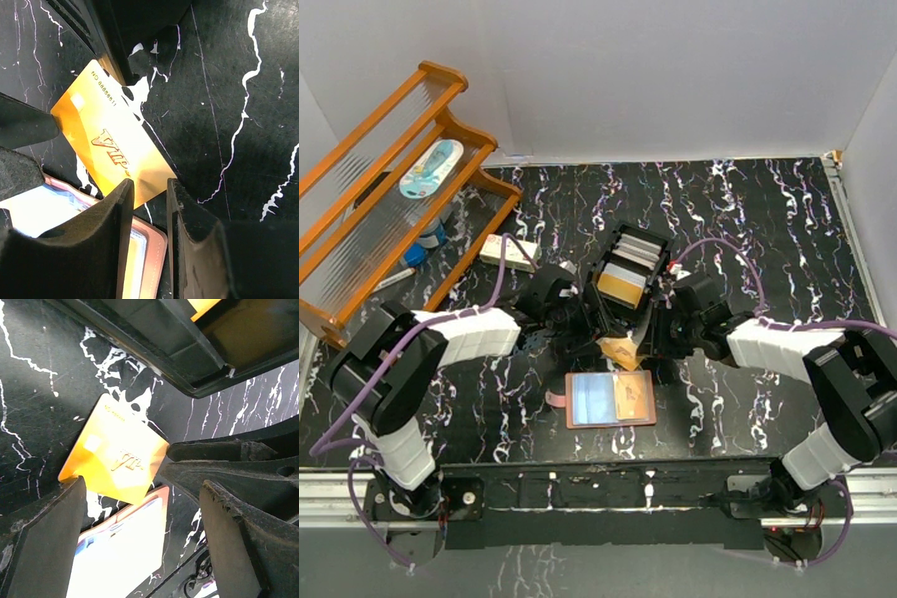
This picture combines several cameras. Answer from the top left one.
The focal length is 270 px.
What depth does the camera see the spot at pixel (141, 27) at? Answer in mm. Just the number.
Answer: 101
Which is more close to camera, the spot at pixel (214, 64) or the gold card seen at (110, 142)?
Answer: spot at pixel (214, 64)
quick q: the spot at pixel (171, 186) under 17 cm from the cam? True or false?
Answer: true
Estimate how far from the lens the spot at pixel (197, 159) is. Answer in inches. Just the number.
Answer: 5.5
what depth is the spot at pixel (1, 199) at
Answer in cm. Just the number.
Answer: 11.1
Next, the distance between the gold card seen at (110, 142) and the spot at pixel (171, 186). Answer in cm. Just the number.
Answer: 5.7
